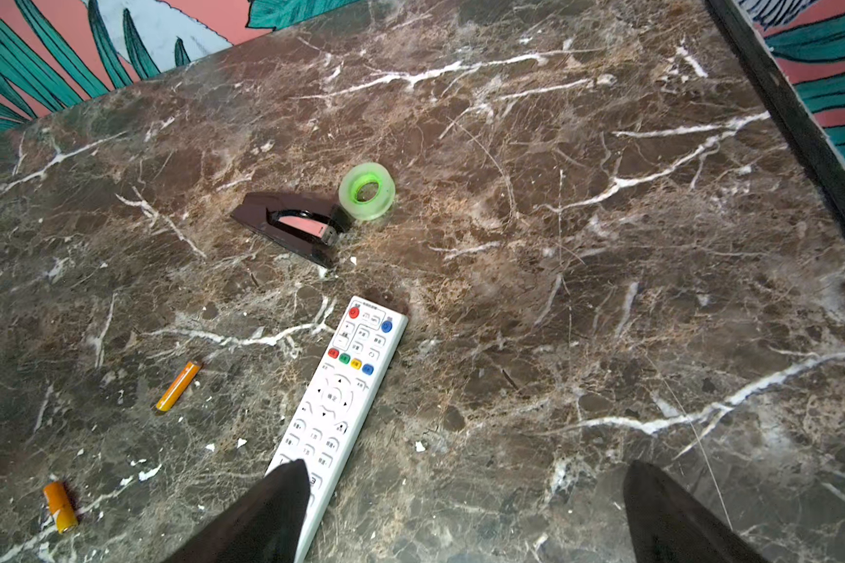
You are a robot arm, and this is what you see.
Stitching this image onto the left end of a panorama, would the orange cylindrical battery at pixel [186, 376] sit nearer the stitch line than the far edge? no
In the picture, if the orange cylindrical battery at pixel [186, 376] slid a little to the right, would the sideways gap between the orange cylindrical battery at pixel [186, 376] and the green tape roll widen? no
